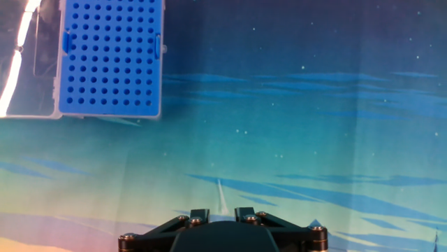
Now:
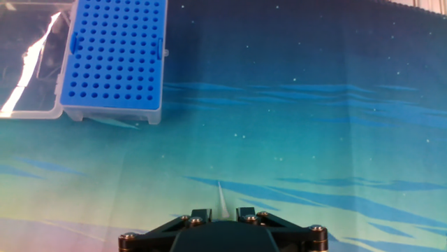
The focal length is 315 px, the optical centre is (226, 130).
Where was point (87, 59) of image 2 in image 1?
[82, 60]
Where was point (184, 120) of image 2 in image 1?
[185, 116]
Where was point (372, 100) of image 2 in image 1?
[384, 90]
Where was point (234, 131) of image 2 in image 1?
[236, 127]
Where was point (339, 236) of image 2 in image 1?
[332, 230]
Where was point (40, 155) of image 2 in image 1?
[46, 154]
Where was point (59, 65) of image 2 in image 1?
[55, 59]
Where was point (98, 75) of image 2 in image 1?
[94, 79]
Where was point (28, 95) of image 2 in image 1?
[26, 93]
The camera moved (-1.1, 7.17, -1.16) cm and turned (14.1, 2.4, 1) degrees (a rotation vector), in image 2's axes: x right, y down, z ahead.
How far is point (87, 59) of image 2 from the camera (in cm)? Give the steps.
In image 1: (82, 60)
Lens distortion: small
Without the rotation = (82, 60) rotated by (-14.1, -2.4, -1) degrees = (69, 141)
Shift in y = 141 - 59 = 82 px
Pixels from centre = 141 - 130 = 11 px
Depth = (focal length * move down - pixels from centre * move ahead) / shift = (315 * 7.17 - 11 * (-1.16)) / 82 = (2258.55 - (-12.76)) / 82 = 2271.31 / 82 = 27.7 cm
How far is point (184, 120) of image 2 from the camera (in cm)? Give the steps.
In image 1: (185, 116)
Lens distortion: small
Without the rotation = (185, 116) rotated by (-14.1, -2.4, -1) degrees = (171, 195)
Shift in y = 195 - 120 = 75 px
Pixels from centre = 195 - 130 = 65 px
Depth = (focal length * move down - pixels from centre * move ahead) / shift = (315 * 7.17 - 65 * (-1.16)) / 75 = (2258.55 - (-75.4)) / 75 = 2333.95 / 75 = 31.1 cm
